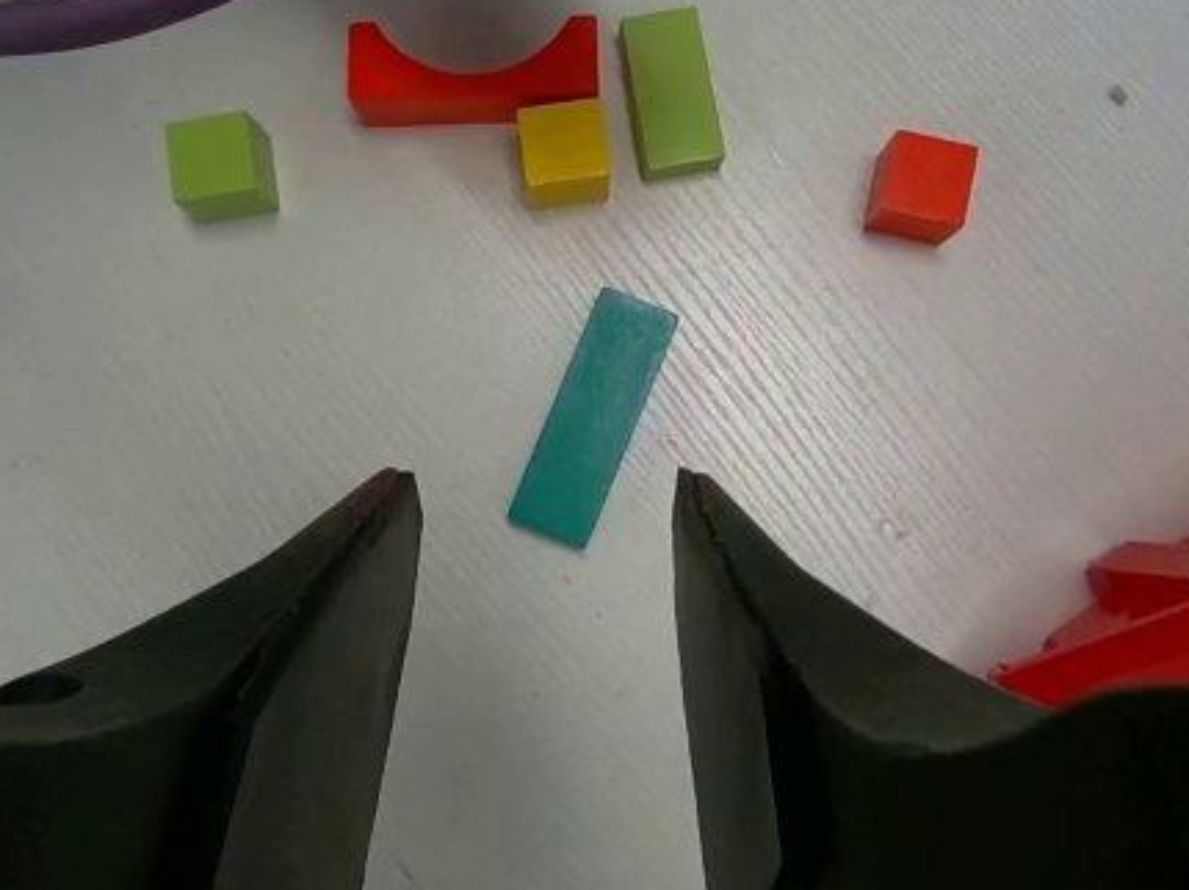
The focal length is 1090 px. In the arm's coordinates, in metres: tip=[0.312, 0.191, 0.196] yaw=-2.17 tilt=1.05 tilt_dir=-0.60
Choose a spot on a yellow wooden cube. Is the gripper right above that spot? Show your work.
Yellow wooden cube: pixel (568, 161)
Where the gripper would land: (573, 527)
Gap right in the image ~ -0.001 m
Gap up in the image ~ 0.107 m
Image right, in the arm's axes = (cos(yaw), sin(yaw)) = (cos(-2.17), sin(-2.17)) = (-0.564, -0.826)
Image up, in the arm's axes = (-sin(yaw), cos(yaw)) = (0.826, -0.564)
Move = gap right * image right + gap up * image up = -0.001 * (-0.564, -0.826) + 0.107 * (0.826, -0.564) = (0.089, -0.060) m
Goal = tip + move = (0.312, 0.191) + (0.089, -0.060) = (0.401, 0.131) m
Distance to move = sqrt(0.089**2 + (-0.060)**2) = 0.107 m
Lined up (within 0.02 m)? 0.107 >= 0.02, so no
